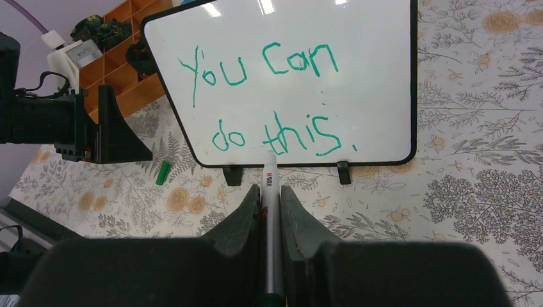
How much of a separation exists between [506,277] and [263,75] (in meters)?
0.314

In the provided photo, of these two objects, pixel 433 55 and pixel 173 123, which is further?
pixel 173 123

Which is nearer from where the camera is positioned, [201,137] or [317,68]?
[317,68]

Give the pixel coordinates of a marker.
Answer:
(270, 174)

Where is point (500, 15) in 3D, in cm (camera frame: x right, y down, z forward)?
(30.6, -19.1, 37.1)

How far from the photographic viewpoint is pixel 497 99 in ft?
1.078

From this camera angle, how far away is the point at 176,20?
1.004 ft

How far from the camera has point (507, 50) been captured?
348mm

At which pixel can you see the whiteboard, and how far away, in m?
(378, 77), 0.268 m

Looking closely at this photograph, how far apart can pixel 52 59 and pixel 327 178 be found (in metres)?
0.381

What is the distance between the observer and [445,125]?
338 mm

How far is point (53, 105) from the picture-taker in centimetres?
32.7

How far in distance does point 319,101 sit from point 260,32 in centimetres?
9.4

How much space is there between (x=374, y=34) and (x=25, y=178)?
0.767 meters

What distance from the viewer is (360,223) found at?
0.327 m

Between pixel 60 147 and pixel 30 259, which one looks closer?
pixel 60 147

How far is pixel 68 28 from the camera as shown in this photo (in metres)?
0.697

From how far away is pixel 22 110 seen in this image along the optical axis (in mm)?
300

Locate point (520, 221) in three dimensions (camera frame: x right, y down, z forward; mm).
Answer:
(246, 65, 274)
